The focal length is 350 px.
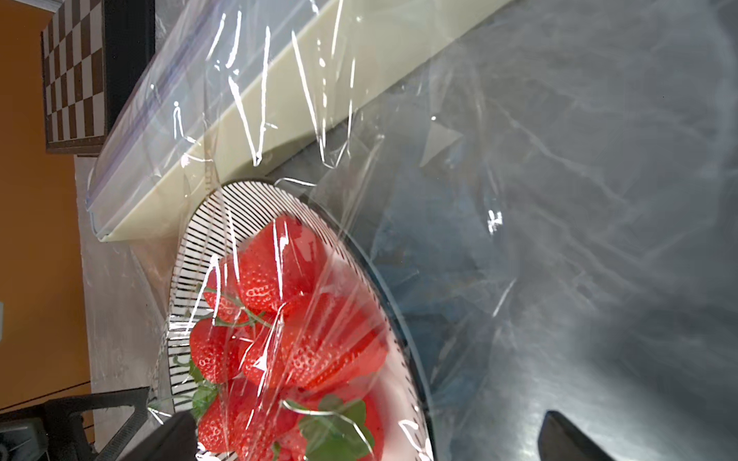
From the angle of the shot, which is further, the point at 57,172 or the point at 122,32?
the point at 57,172

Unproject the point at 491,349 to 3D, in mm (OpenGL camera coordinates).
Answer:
(47, -42, -133)

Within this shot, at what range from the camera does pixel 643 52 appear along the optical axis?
101 millimetres

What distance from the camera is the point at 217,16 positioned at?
12.6 cm

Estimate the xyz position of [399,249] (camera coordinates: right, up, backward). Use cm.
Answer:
(1.4, -0.8, -15.8)

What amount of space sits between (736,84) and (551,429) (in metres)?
0.095

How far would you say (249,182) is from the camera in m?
0.159

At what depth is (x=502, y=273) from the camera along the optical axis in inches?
5.09

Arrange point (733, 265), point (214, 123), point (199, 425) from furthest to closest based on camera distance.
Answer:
point (199, 425)
point (214, 123)
point (733, 265)

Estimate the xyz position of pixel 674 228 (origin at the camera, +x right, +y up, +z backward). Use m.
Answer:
(0.086, 0.000, -0.098)

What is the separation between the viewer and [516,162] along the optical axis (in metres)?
0.124

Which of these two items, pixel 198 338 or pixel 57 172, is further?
pixel 57 172

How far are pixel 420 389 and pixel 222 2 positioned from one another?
0.461 feet

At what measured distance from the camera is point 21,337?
21.08 inches

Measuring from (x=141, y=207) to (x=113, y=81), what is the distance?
0.167m

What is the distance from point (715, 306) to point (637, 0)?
82 mm

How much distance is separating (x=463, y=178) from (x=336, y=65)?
0.208 feet

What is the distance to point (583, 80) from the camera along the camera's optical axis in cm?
11.0

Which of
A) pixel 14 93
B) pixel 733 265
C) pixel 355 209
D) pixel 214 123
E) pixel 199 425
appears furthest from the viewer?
pixel 14 93

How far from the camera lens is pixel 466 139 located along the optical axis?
136 millimetres

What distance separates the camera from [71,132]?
39.8 centimetres

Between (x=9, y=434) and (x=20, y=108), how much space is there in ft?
1.999

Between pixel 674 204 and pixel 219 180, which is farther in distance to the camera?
pixel 219 180
